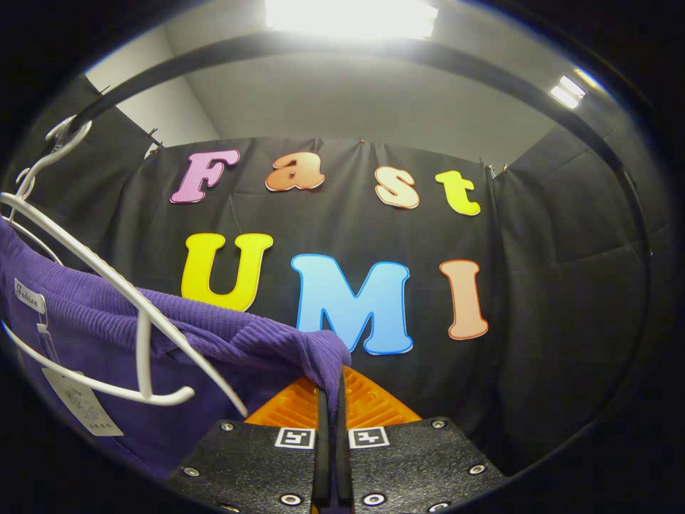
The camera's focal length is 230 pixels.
Which is at less depth: the point at column 476, row 340 or the point at column 180, row 333? Use a full sentence.
Answer:
Comparing the point at column 476, row 340 with the point at column 180, row 333, the nearer to the camera is the point at column 180, row 333.
Kindly provide the distance between the point at column 476, row 340 and the point at column 344, row 109. In cm, please. Use a full sentence.
Answer:
The estimated distance from the point at column 344, row 109 to the point at column 476, row 340 is 233.1 centimetres.
what is distance of the point at column 239, row 103 to the camera
In cm, please. Use a full sentence.
Answer:
From the lens, the point at column 239, row 103 is about 162.7 centimetres away.
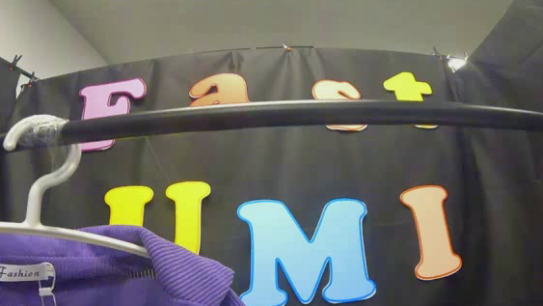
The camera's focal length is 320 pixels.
Which is at less depth: the point at column 361, row 269 or the point at column 84, row 234? Use a full sentence.
Answer:
Comparing the point at column 361, row 269 with the point at column 84, row 234, the nearer to the camera is the point at column 84, row 234.
Kindly provide the distance between the point at column 162, row 97 and the point at column 259, row 268. In cm, please. Use a full sentence.
Answer:
The estimated distance from the point at column 259, row 268 to the point at column 162, row 97 is 69.9 centimetres.
what is distance of the point at column 95, row 101 to the camera
In cm, please. Use a full sentence.
Answer:
From the lens, the point at column 95, row 101 is about 97.7 centimetres away.
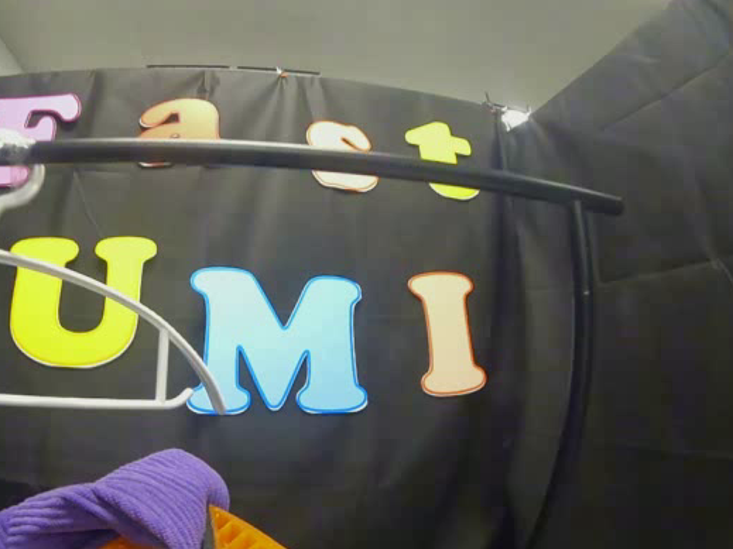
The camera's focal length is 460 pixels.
Which is at less depth: the point at column 65, row 546 or the point at column 469, row 65? Use a full sentence.
Answer:
Comparing the point at column 65, row 546 with the point at column 469, row 65, the nearer to the camera is the point at column 65, row 546.
Kindly provide the distance between the point at column 437, row 85 and the point at column 280, row 387. In cm, please. Use a full sentence.
Answer:
The estimated distance from the point at column 280, row 387 to the point at column 437, row 85 is 272.9 centimetres.
what is distance of the point at column 497, row 45 to the camera
In cm, please. Use a full sentence.
Answer:
From the lens, the point at column 497, row 45 is about 242.2 centimetres away.
